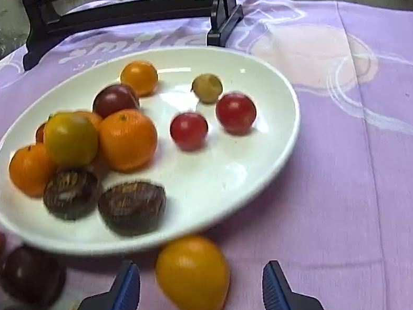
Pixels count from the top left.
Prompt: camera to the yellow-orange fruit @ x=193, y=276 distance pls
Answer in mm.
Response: It's roughly 147 millimeters from the lens.

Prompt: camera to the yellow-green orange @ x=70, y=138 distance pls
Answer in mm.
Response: It's roughly 200 millimeters from the lens.

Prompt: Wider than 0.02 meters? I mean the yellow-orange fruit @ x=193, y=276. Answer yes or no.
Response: Yes

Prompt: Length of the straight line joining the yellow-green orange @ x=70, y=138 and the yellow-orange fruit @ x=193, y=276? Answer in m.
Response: Best guess: 0.12 meters.

